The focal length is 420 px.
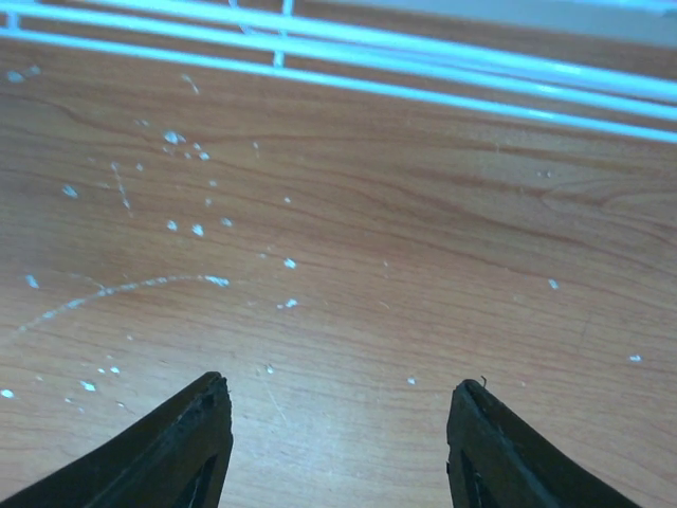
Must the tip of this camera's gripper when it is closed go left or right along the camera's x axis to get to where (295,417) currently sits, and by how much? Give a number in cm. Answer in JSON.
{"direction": "left", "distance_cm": 2.1}

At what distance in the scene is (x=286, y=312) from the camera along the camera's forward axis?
18.6 cm

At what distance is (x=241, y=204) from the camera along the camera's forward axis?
18.6 centimetres

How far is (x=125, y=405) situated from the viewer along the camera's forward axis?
0.192 meters

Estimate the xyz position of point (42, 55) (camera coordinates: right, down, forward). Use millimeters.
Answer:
(-137, -91, 190)

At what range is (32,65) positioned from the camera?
0.190 metres

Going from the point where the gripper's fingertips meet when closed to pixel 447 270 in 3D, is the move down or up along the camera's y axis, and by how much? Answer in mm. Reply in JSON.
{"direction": "up", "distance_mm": 25}

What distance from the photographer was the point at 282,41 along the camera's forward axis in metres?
0.183

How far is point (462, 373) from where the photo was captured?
18.2 cm

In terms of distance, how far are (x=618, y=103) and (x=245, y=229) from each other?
0.170m

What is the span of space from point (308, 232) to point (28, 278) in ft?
0.443

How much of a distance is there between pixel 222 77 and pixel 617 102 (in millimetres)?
172

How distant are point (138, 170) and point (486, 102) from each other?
159 mm

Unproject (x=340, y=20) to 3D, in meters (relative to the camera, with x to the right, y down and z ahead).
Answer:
(0.001, -0.102, 0.181)

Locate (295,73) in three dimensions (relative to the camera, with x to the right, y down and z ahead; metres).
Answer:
(-0.019, -0.079, 0.183)

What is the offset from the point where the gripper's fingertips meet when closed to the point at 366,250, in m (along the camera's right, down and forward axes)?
(0.011, -0.033, 0.088)

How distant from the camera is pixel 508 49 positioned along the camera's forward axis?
0.177 meters

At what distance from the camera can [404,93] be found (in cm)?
18.1

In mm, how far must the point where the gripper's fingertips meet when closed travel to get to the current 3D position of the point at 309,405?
100

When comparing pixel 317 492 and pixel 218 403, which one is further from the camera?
pixel 317 492

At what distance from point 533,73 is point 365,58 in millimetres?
73

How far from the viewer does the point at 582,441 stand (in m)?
0.180

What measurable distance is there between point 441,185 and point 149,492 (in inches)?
6.11

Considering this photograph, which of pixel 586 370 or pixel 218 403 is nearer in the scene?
pixel 218 403
